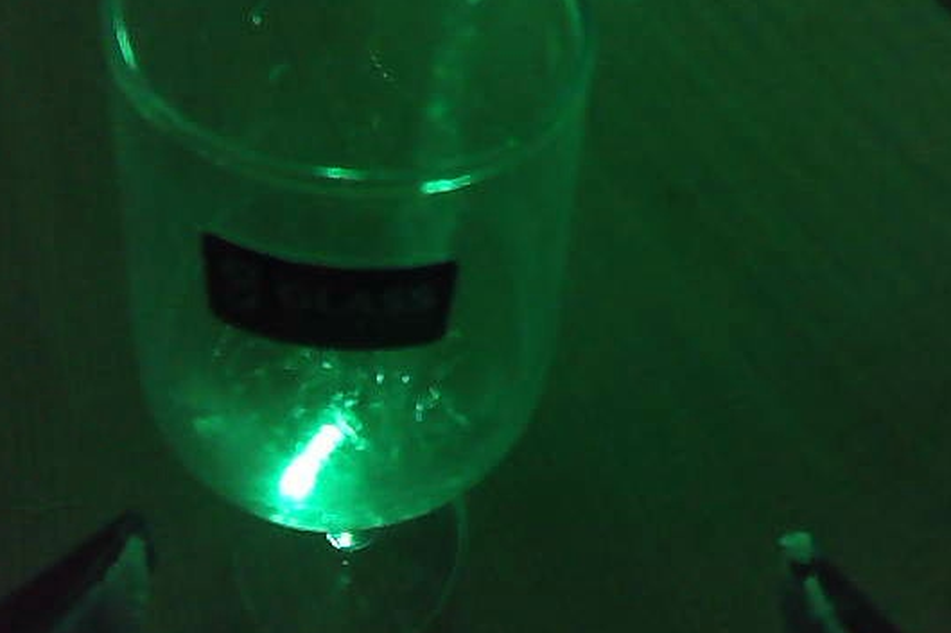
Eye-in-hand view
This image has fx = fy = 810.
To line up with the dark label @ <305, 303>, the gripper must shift left.
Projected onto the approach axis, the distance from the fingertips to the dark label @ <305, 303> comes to 0.5in.
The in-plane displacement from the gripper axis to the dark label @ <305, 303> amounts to 0.7in left and 1.0in up.
